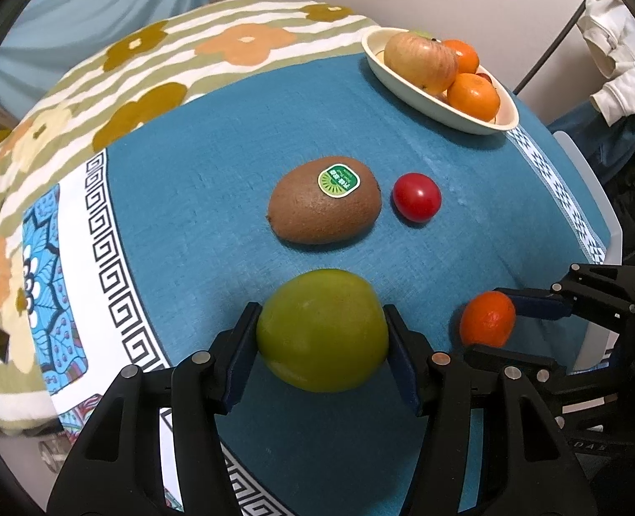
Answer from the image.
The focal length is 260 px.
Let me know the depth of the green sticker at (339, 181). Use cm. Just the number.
12

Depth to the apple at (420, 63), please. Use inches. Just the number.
6

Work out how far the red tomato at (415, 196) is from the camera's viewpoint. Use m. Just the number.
0.14

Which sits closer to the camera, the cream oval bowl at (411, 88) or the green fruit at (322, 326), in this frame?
green fruit

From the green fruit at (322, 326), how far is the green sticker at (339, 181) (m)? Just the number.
0.07

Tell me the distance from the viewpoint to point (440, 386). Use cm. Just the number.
6

